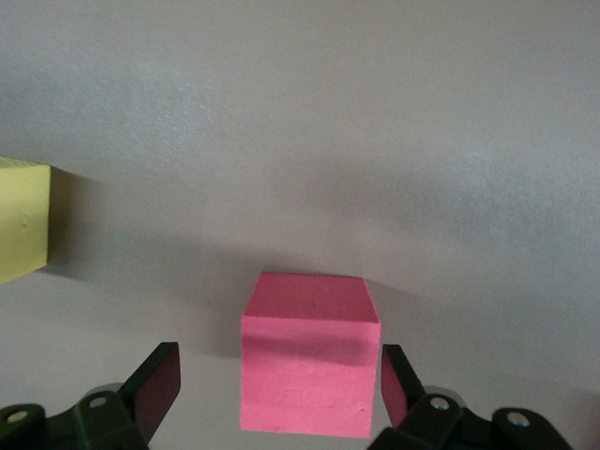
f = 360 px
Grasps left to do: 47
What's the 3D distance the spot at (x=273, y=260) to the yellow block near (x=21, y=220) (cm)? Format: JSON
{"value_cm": 13.8}
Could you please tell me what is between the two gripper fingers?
A pink block is between the two gripper fingers.
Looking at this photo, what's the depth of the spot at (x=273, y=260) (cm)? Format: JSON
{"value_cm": 21.6}
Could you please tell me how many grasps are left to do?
47 grasps
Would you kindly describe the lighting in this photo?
Dim and uneven, with soft shadows
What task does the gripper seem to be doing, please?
Apparently picking up a block
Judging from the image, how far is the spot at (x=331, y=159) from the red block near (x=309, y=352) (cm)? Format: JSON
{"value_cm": 10.3}
